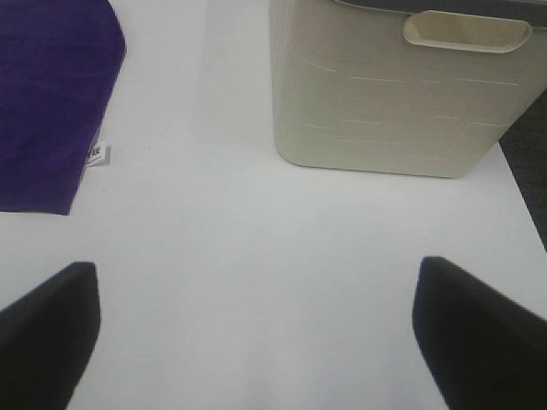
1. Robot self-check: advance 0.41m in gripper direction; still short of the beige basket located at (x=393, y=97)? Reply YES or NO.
NO.
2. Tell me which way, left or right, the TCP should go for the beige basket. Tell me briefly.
Right, no doubt.
